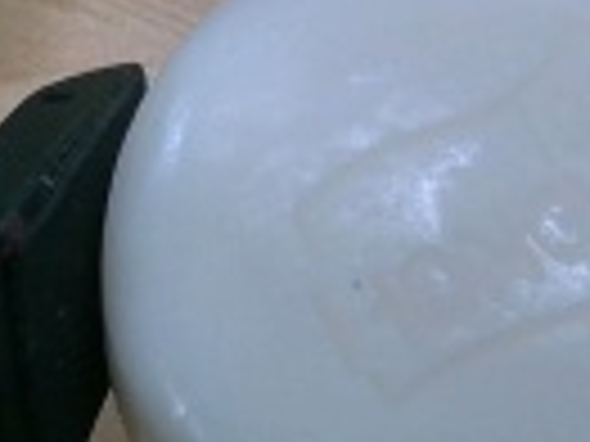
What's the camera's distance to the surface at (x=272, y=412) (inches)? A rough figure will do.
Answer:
3
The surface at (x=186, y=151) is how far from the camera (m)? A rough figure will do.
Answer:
0.08
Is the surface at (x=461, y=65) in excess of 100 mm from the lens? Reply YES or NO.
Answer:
NO.
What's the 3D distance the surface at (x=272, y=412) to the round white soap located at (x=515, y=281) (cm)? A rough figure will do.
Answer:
2
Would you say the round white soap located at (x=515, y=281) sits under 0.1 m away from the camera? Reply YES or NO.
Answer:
YES.
